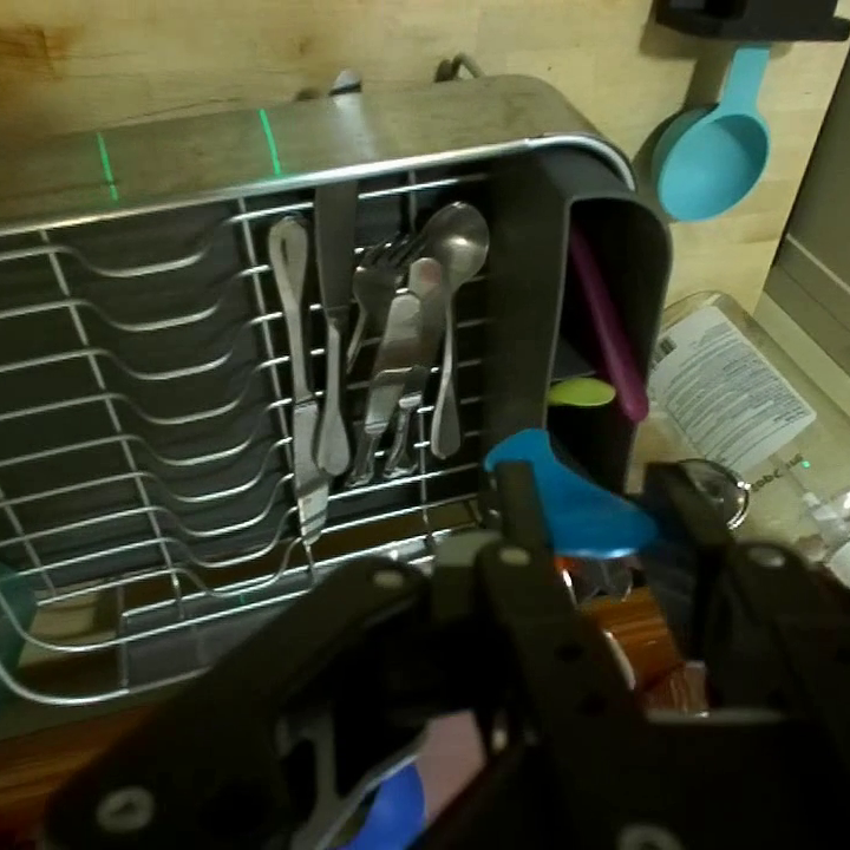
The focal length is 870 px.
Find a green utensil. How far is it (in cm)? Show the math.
Location: (581, 391)
Edge pixels: (549, 392), (615, 392)
Apparent span = 615 − 549 = 66 px
Real span ≈ 3.2 cm
Depth = focal length × real span / apparent span = 870 × 3.2 / 66 = 42.2 cm
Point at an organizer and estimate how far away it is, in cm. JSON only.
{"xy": [30, 326], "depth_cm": 42.8}
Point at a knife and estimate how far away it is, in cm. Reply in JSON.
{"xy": [334, 208], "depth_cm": 42.4}
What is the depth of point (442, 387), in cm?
52.5
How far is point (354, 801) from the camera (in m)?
0.115
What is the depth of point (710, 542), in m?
0.134
